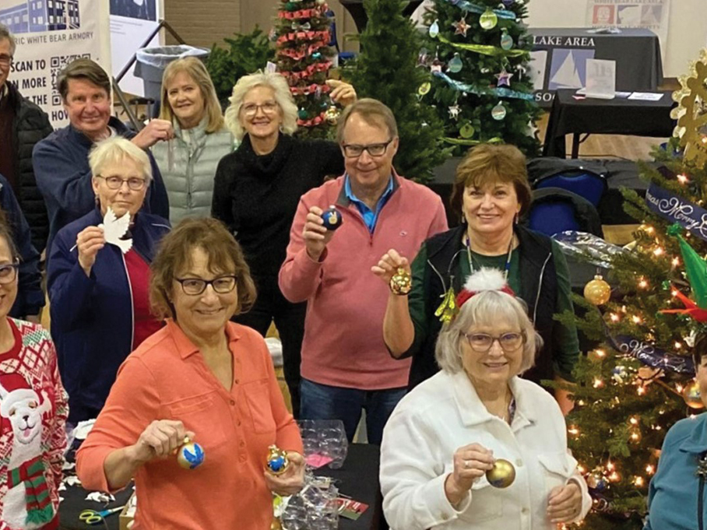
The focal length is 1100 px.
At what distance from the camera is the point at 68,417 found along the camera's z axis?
11.0 feet

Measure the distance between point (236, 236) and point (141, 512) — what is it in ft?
4.99

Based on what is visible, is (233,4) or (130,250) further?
(233,4)

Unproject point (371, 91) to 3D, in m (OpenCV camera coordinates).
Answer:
(0.09, -0.84, 5.34)

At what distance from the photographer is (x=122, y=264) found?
3240 millimetres

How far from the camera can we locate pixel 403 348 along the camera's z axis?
3014mm

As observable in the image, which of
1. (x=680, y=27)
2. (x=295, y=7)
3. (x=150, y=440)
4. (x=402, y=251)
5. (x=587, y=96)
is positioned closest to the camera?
(x=150, y=440)

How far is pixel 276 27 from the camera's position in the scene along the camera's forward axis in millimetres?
5887

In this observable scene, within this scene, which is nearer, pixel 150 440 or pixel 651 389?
pixel 150 440

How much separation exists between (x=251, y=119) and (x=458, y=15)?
380 centimetres

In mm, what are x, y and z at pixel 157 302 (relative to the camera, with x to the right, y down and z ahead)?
(-443, 84, 2480)

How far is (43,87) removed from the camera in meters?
7.23

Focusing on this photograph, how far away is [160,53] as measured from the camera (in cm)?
830

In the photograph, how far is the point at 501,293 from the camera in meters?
2.45

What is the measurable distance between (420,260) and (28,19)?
196 inches

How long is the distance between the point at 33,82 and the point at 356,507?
4.99 metres

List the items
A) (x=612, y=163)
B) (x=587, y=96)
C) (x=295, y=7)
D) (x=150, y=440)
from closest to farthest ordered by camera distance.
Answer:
(x=150, y=440)
(x=295, y=7)
(x=612, y=163)
(x=587, y=96)

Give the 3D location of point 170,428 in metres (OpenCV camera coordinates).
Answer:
(-0.38, 0.34, 2.27)

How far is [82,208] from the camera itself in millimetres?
3759

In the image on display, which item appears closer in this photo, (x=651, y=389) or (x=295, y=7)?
(x=651, y=389)

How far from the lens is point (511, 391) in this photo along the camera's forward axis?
8.14ft

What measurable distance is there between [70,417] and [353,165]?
3.79ft

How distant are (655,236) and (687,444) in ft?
2.37
